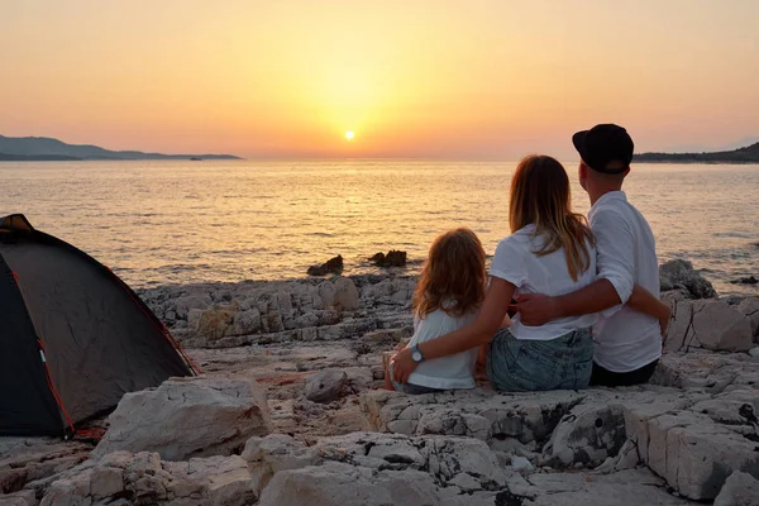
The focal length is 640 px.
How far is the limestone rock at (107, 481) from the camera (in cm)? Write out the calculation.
Edge pixels: (89, 483), (123, 483)
Physical span ≈ 19.4 cm
Span in pixels = 123 - 89 = 34 px
Depth = focal length · physical span / span in pixels = 640 · 19.4 / 34 = 365.2 cm
